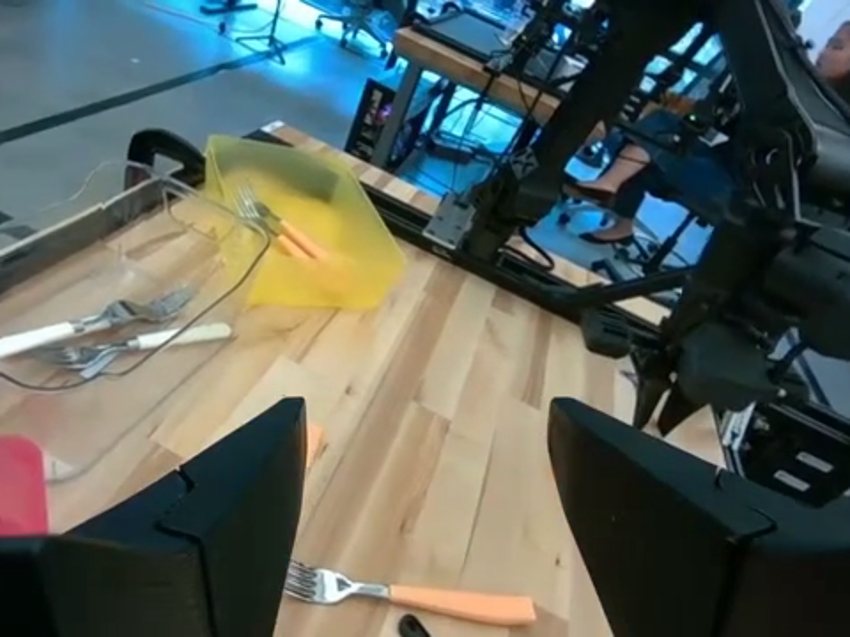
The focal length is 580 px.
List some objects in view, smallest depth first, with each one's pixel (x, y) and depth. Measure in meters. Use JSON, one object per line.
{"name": "orange handled fork", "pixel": [310, 584], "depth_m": 0.384}
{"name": "orange handled fork", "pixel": [291, 239], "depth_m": 0.692}
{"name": "yellow plastic bin", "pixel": [321, 197], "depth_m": 0.806}

